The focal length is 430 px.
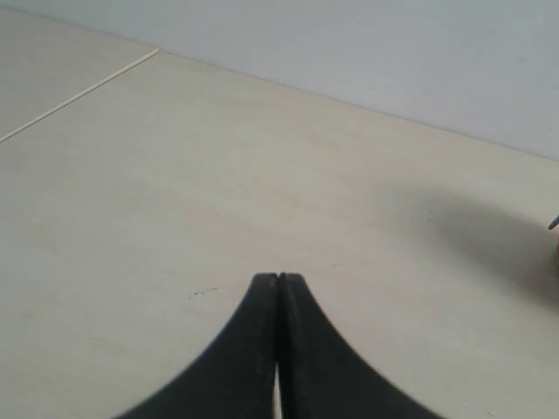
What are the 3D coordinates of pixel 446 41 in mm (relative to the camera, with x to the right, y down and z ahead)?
(233, -205, 600)

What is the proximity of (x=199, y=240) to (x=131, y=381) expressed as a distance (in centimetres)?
13.4

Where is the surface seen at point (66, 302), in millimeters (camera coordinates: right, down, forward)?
(-150, 80, 308)

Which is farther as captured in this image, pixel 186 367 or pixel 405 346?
pixel 405 346

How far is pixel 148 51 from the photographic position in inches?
28.05

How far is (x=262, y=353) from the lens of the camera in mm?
77

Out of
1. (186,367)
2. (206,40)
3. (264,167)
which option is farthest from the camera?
(206,40)

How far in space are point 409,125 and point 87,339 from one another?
532mm

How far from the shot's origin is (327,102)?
26.54 inches

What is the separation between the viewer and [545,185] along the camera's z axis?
1.897 feet

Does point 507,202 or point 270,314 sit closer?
point 270,314

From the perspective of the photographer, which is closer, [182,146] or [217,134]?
[182,146]

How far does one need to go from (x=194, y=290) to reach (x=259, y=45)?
457mm

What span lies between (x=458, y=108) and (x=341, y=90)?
176 millimetres

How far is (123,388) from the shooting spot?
0.266m

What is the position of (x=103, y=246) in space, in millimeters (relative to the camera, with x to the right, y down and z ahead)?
(-143, 47, 355)

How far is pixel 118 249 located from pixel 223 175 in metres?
0.145

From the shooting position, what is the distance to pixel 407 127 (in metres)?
0.652

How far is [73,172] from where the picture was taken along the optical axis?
1.399 ft

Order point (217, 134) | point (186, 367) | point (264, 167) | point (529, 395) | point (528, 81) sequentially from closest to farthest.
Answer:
1. point (186, 367)
2. point (529, 395)
3. point (264, 167)
4. point (217, 134)
5. point (528, 81)

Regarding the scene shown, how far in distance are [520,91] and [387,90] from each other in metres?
0.180

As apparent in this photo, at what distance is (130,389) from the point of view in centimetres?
26.6

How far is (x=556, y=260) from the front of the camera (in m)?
0.442
